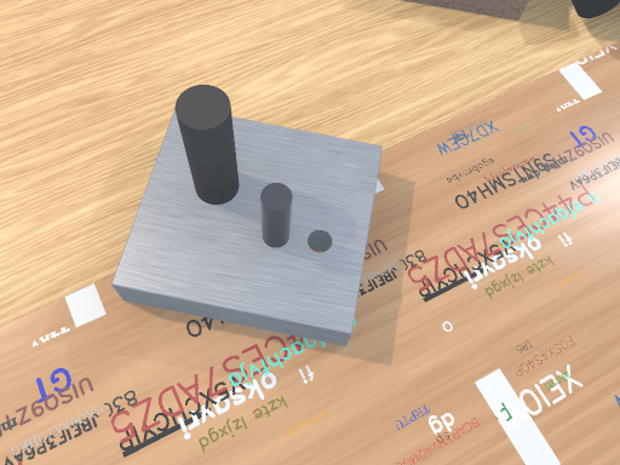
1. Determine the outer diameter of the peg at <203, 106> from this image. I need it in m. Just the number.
0.02
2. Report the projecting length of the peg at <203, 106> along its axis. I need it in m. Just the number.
0.07
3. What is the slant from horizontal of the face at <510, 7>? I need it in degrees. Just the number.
90
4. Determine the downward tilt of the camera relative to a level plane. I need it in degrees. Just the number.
65
